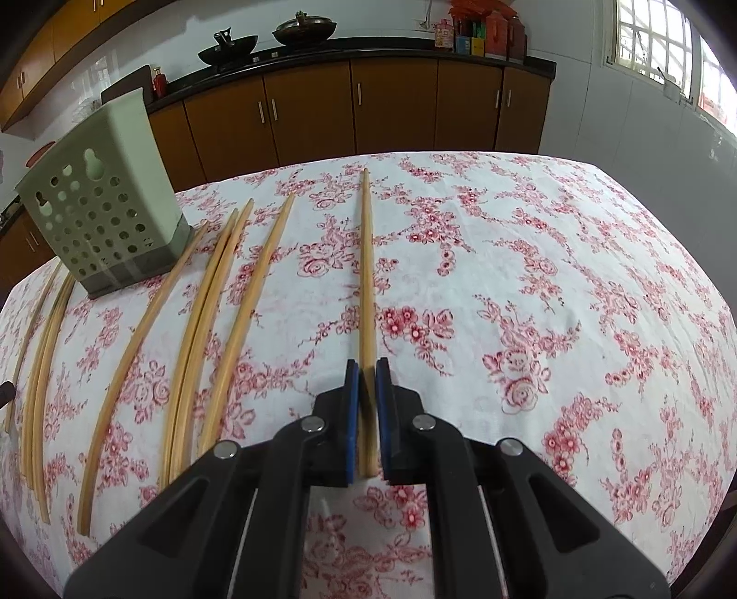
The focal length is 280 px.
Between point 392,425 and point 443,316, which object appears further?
point 443,316

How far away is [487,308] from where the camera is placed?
0.15m

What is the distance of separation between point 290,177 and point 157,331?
205 millimetres

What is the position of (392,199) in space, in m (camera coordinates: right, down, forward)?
(0.022, -0.089, 0.237)

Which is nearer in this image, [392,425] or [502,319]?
[392,425]

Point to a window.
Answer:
(658,41)

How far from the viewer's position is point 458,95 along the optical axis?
109.4 centimetres

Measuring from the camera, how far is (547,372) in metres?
0.13

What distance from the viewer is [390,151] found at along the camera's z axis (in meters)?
1.30

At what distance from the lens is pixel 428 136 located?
49.61 inches

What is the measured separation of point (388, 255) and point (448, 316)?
6.2cm

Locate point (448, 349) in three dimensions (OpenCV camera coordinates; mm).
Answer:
(42, 25, 140)

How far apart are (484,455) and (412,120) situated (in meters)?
1.47

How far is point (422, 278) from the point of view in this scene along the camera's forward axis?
17.4 cm

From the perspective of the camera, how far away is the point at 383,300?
163mm

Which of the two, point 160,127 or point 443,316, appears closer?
point 443,316

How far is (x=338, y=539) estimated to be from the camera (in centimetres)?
8.3

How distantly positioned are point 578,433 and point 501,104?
65.39 inches
